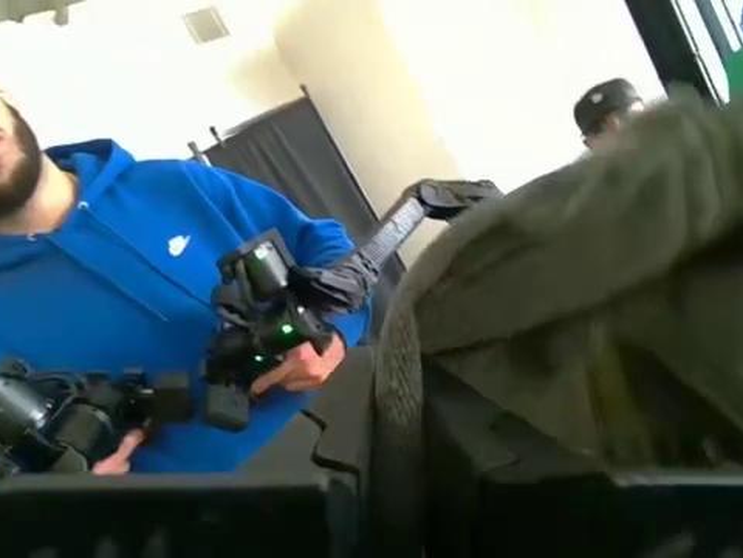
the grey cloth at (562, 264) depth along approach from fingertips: 0.02m
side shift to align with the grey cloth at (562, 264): 0.04m to the right
